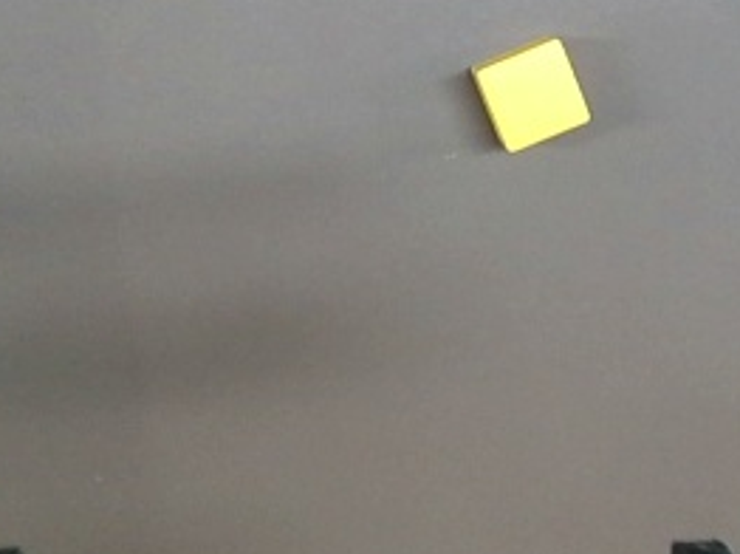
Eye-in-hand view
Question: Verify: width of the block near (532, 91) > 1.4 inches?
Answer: yep

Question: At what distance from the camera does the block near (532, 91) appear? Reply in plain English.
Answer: In camera coordinates, the block near (532, 91) has a depth of 618 millimetres.

